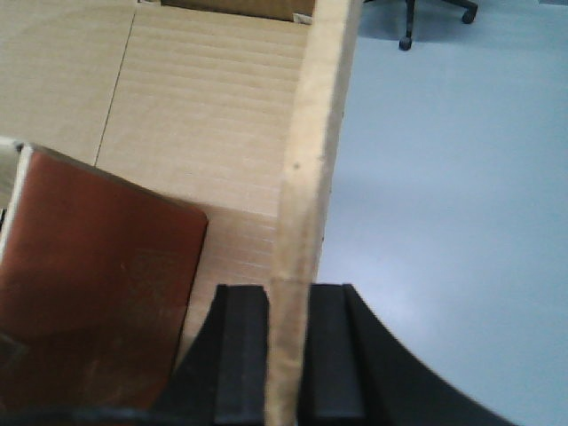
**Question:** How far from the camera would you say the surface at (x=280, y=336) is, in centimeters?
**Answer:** 9.2 cm.

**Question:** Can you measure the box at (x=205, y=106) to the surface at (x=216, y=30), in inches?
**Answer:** 2.2 in.

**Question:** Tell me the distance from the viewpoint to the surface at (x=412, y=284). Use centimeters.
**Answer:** 113.0 cm.

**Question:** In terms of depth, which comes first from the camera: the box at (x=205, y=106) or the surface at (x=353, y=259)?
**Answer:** The box at (x=205, y=106).

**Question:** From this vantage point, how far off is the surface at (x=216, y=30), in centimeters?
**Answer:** 31.0 cm.

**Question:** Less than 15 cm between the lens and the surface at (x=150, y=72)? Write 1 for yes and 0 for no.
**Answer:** 0

